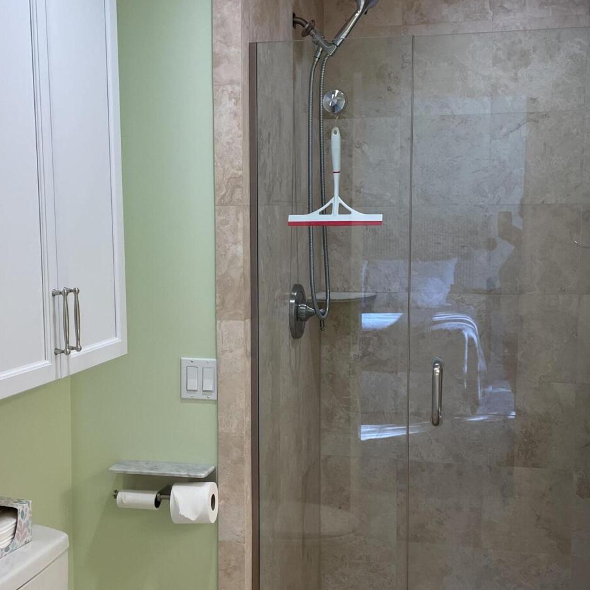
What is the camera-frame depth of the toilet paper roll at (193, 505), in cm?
260.4
